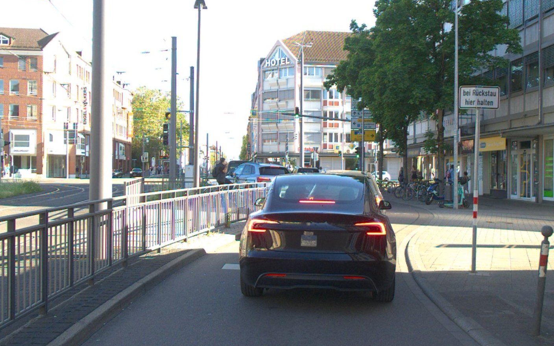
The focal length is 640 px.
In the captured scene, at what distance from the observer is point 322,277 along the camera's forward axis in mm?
6785

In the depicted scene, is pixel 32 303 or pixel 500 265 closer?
pixel 32 303

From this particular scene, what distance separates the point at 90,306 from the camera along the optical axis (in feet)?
21.0

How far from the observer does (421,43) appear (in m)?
27.4

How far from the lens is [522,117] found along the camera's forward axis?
31627mm

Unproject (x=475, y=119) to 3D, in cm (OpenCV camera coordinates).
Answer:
(1182, -305, 3787)

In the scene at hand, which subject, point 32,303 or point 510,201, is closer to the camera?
point 32,303

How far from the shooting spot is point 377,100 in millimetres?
30220

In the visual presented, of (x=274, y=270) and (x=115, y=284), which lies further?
(x=115, y=284)

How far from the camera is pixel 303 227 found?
22.7 ft

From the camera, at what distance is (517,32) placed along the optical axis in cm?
3207

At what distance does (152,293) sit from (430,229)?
985 centimetres

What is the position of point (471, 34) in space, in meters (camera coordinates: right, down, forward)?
(8.45, -5.74, 27.49)

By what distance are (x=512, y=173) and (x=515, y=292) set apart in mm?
26596

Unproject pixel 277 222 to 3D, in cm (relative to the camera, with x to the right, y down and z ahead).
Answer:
(1, 52, 703)

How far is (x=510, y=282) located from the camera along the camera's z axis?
336 inches

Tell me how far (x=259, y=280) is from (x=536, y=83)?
27971 millimetres

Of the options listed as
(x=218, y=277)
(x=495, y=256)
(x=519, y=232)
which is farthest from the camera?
(x=519, y=232)

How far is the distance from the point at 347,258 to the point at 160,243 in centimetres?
431

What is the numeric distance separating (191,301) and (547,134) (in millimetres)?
25435

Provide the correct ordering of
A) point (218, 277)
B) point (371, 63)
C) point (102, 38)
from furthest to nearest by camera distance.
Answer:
point (371, 63) → point (102, 38) → point (218, 277)

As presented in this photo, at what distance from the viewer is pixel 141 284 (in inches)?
301

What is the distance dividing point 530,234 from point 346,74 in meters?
23.7
